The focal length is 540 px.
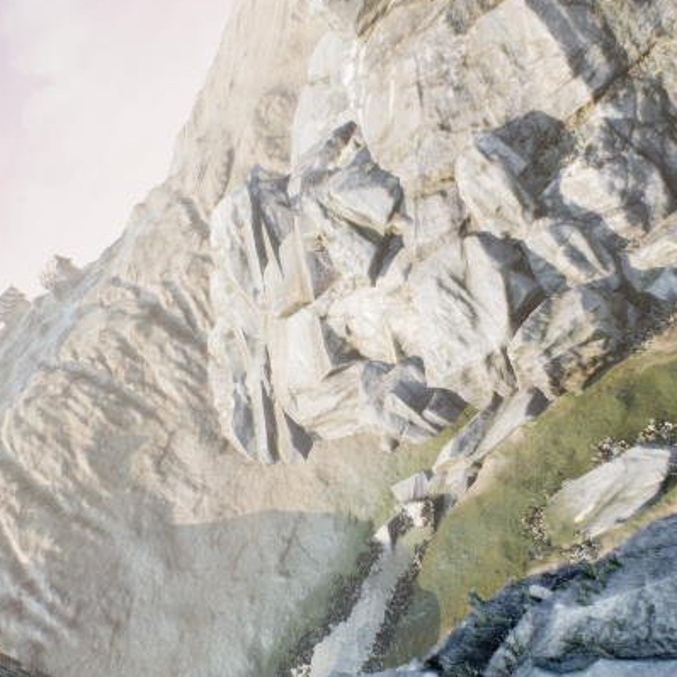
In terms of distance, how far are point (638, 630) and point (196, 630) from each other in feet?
83.8

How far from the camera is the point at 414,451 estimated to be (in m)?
24.2

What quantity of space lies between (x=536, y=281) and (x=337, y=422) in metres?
11.8

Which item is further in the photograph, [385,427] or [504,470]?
[385,427]

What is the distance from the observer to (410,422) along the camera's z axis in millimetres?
24785

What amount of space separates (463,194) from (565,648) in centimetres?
2135

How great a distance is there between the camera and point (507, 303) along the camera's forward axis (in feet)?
70.5

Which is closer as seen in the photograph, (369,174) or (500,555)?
(500,555)

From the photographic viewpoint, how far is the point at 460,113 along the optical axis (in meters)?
24.6

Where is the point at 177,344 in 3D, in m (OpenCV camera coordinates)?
(-12.11, 0.58, 40.18)

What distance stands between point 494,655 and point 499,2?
24461mm

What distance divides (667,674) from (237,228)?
32.3 metres

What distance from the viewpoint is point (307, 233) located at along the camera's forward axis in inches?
1140

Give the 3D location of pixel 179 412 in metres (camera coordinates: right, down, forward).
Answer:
(-11.12, 5.23, 36.74)

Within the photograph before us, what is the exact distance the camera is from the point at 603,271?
68.1ft

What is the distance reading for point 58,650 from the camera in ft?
88.3

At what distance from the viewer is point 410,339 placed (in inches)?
1019

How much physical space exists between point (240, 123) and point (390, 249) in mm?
34138

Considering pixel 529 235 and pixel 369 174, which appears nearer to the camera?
pixel 529 235

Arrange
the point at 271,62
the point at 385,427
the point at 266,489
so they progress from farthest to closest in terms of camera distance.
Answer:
the point at 271,62 → the point at 266,489 → the point at 385,427

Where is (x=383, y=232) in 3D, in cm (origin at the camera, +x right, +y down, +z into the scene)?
(200, -480, 2660)

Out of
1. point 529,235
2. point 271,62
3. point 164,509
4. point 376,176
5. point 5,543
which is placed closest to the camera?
point 529,235

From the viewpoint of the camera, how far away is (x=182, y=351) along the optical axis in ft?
130
